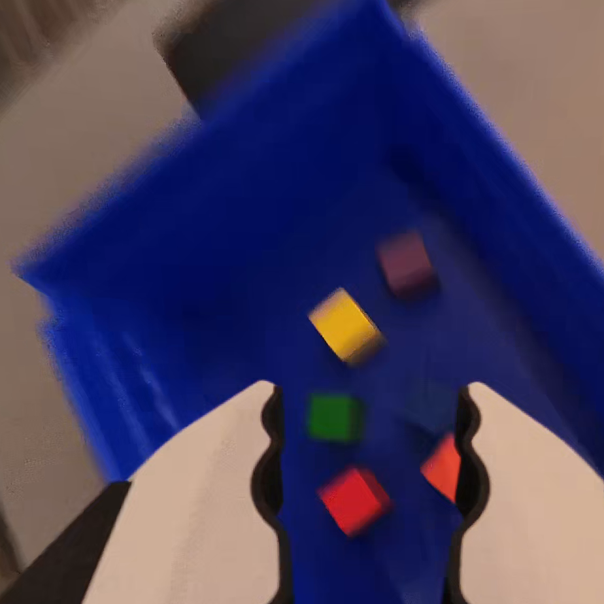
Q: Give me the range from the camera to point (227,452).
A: ~9.9 cm
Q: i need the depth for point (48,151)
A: ~46.7 cm
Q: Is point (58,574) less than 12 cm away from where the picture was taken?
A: yes
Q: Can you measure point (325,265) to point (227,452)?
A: ~24.5 cm
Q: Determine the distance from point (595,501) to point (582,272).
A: ~12.7 cm
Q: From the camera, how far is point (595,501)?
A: ~7.8 cm
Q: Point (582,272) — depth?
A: ~18.5 cm
